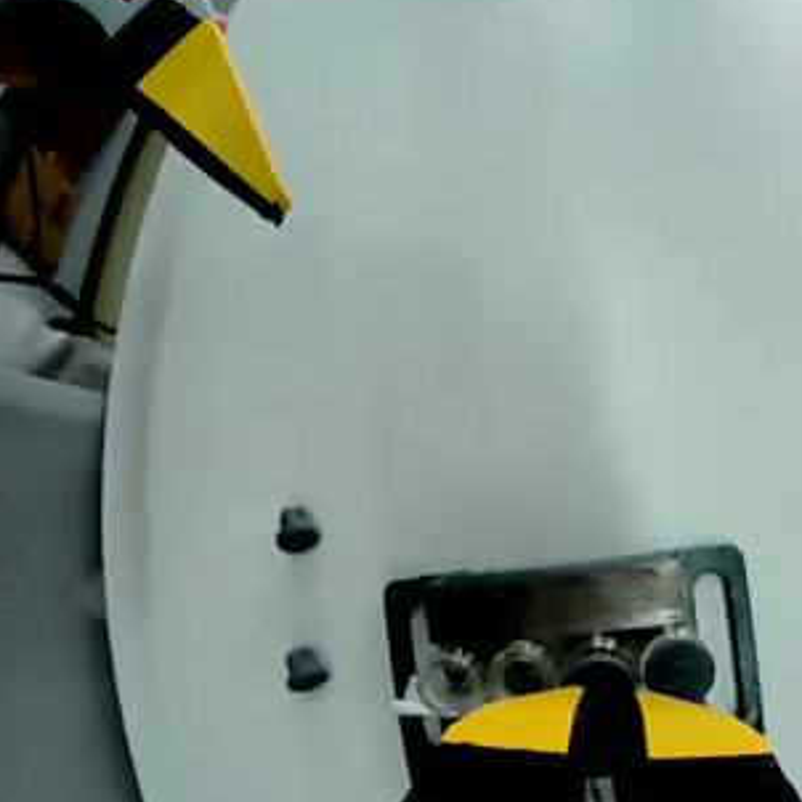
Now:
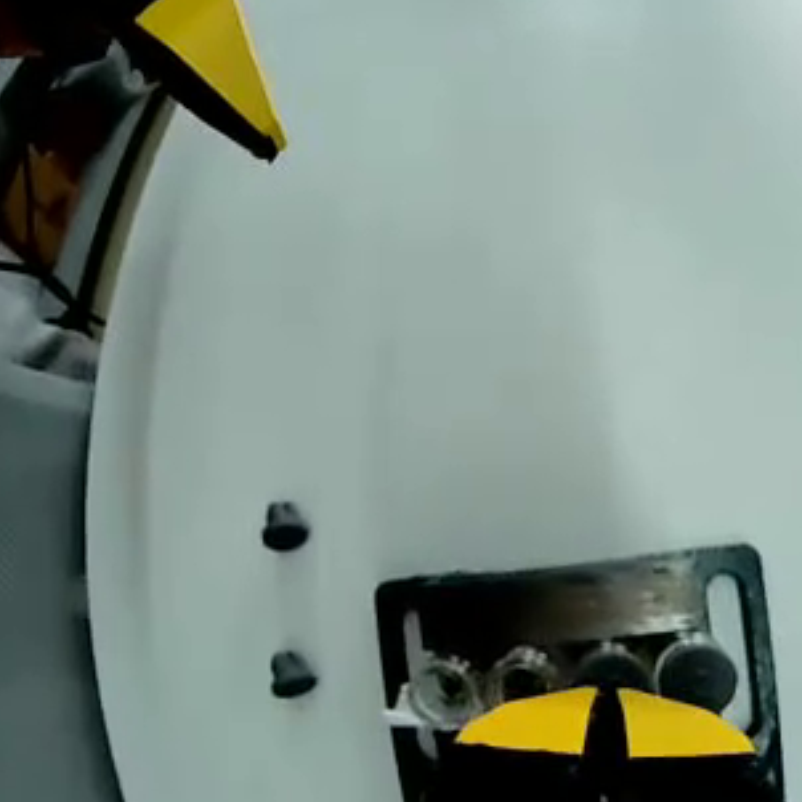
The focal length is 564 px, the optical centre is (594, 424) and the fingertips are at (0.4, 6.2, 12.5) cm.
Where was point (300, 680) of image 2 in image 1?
[314, 675]
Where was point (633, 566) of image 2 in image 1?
[623, 567]
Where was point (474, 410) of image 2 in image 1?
[473, 420]
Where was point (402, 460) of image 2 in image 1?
[406, 468]
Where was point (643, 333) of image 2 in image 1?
[635, 343]
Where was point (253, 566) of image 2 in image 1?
[267, 568]
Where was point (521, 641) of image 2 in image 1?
[520, 635]
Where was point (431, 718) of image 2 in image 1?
[438, 707]
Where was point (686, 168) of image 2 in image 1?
[677, 179]
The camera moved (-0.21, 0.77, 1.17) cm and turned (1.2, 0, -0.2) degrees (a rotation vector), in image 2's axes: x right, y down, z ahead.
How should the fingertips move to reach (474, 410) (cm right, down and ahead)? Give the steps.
Same point in image 1: (473, 420)
Lens distortion: too large to triangulate
Depth by eye ≈ 20.7 cm
Right of the camera = (x − centre x) × depth ÷ focal length = (474 − 594) × 20.7 ÷ 564 = -4.4 cm
Down from the camera = (y − centre y) × depth ÷ focal length = (410 − 424) × 20.7 ÷ 564 = -0.5 cm
From the fingertips = (right, down, depth) − fingertips = (-4.4, -0.5, 20.7) − (0.4, 6.2, 12.5) = (-4.8, -6.7, 8.2) cm
Between the fingers? no
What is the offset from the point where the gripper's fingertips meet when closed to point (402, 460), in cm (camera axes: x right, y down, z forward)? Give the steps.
Same point in image 1: (406, 468)
Lens distortion: small
With the camera's turn undone = (406, 468) rotated by (-1.2, 0, 0.2) degrees = (405, 479)
Disparity in y = 479 − 460 = 19 px
Pixels from centre = 479 − 424 = 55 px
Depth = (focal length × move down − pixels from centre × move ahead) ÷ disparity = (564 × 0.77 − 55 × 1.17) ÷ 19 = (434.28 − 64.35) ÷ 19 = 369.93 ÷ 19 = 19.5 cm
Right of the camera ≈ -6.9 cm
Down from the camera ≈ 1.3 cm
From the fingertips = (right, down, depth) − fingertips = (-6.9, 1.3, 19.5) − (0.4, 6.2, 12.5) = (-7.3, -4.9, 7.0) cm
Between the fingers? no
